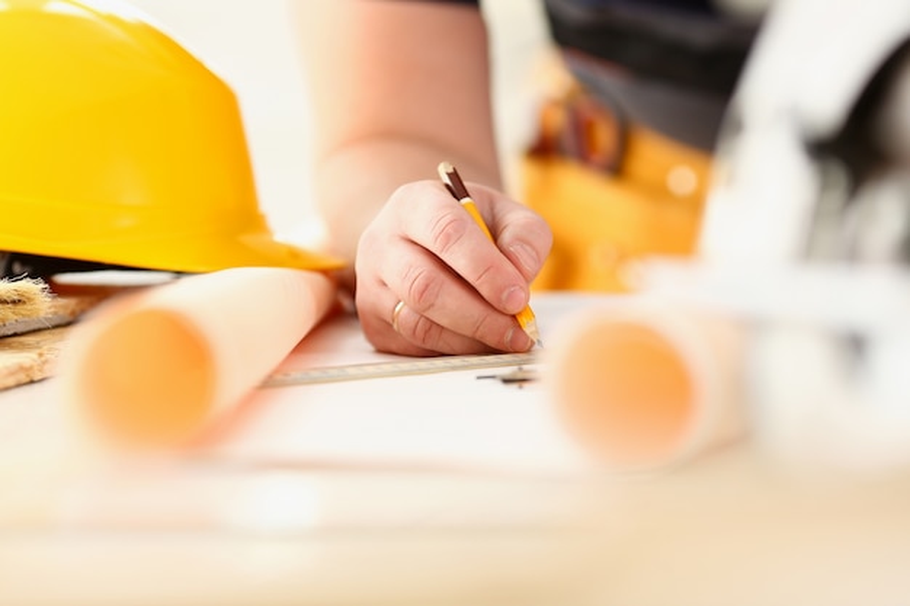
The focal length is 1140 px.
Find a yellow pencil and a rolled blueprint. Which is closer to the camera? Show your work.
Yellow pencil: pixel (478, 220), depth ≈ 59.3 cm
Rolled blueprint: pixel (185, 352), depth ≈ 43.9 cm
Compare the depths: 43.9 < 59.3
Closer to the camera: rolled blueprint
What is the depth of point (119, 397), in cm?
42.5
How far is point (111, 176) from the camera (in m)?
0.62
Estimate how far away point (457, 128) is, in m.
0.83
